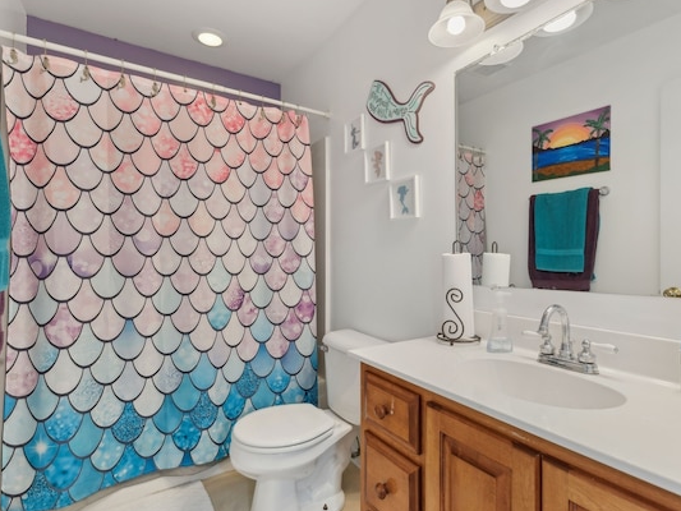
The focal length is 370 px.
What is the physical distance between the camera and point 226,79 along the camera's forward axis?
2666mm

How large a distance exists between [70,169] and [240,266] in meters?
0.82

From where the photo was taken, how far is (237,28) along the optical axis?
7.10 ft

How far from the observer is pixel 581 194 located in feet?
3.64

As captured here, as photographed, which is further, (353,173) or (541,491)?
(353,173)

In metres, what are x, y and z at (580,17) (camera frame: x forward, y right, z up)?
(1.09, 0.72, 0.72)

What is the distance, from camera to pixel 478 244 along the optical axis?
55.2 inches

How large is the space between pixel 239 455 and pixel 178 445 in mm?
532

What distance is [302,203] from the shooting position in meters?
2.12

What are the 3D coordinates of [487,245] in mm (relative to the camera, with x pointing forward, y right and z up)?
(1377, 556, 36)

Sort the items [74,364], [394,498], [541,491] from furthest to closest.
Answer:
1. [74,364]
2. [394,498]
3. [541,491]

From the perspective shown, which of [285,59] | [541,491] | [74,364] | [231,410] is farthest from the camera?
[285,59]

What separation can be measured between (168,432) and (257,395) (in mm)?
439

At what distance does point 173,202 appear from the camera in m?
1.81

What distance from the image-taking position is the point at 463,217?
1.45m

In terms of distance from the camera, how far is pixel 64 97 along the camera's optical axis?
1.59m

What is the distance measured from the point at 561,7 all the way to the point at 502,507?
1.40m

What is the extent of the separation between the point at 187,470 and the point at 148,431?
33cm

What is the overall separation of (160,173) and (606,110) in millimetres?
1780

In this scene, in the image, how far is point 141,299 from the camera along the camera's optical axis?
1740mm

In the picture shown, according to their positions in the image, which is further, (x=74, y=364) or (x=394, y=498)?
(x=74, y=364)

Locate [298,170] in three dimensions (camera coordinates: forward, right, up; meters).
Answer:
(2.12, -0.24, 0.48)
